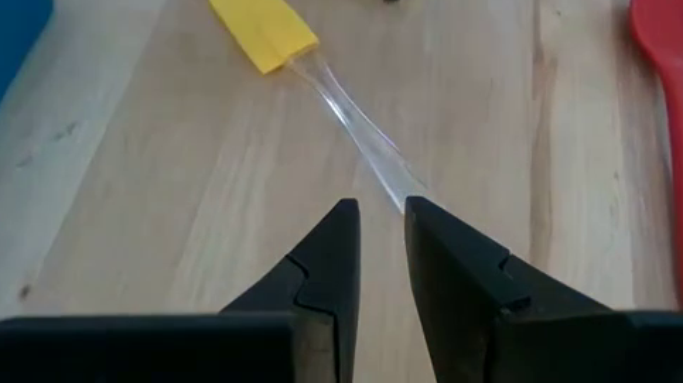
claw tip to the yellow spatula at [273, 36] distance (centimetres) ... 13.0
